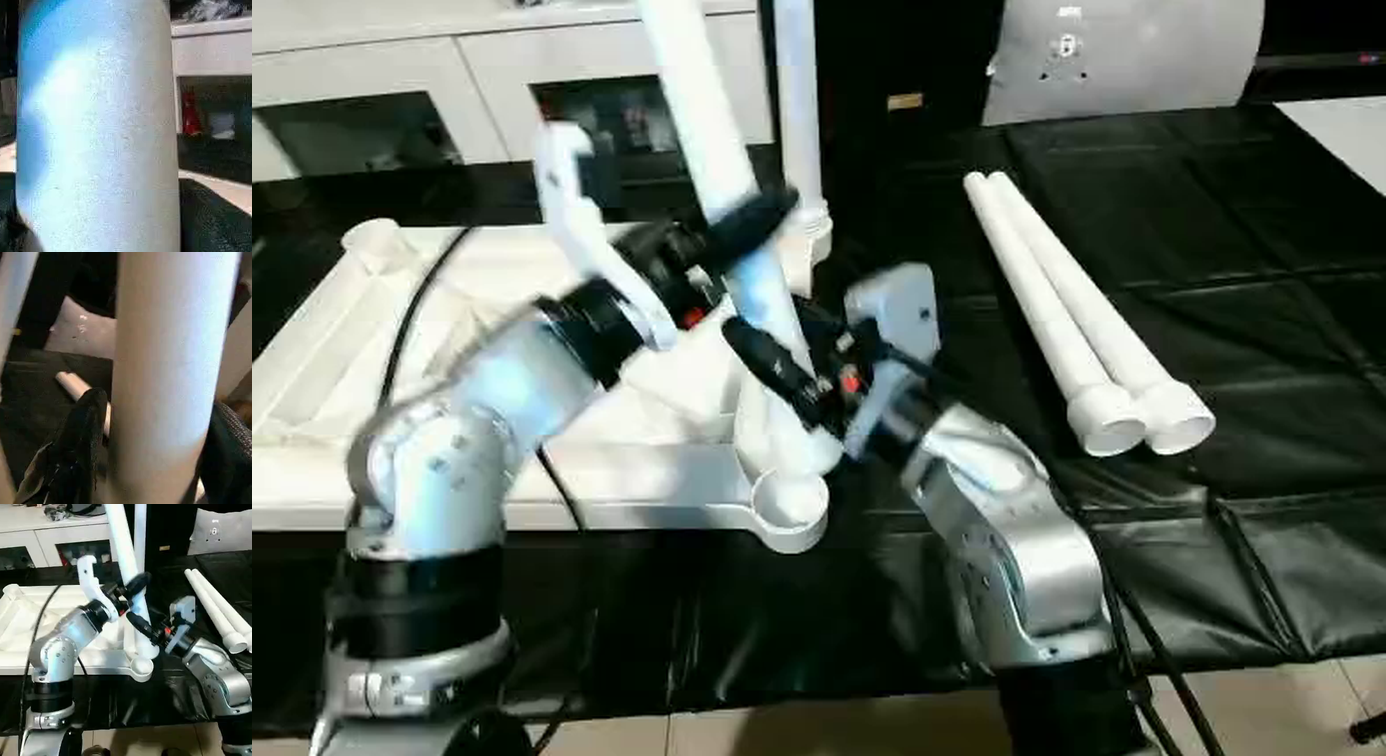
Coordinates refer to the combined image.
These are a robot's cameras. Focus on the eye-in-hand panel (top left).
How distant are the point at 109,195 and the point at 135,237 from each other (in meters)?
0.010

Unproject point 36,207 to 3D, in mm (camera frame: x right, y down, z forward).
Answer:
(-20, 18, 85)

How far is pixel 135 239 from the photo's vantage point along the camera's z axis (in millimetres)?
83

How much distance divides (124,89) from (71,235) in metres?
0.034

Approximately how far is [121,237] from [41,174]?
22 millimetres

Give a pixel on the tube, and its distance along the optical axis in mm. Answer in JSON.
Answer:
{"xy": [95, 197], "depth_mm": 83}

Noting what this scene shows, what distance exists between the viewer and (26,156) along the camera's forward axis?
91 millimetres

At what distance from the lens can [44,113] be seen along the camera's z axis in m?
0.091

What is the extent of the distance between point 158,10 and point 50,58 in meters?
0.029

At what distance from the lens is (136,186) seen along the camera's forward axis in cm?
8.6

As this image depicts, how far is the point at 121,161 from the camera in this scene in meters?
0.086

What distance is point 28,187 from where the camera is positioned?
0.088 m

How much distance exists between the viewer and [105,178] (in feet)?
0.277

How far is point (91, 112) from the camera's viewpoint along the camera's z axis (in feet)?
0.289

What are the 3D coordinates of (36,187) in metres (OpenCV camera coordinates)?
(-0.020, 0.014, 0.086)
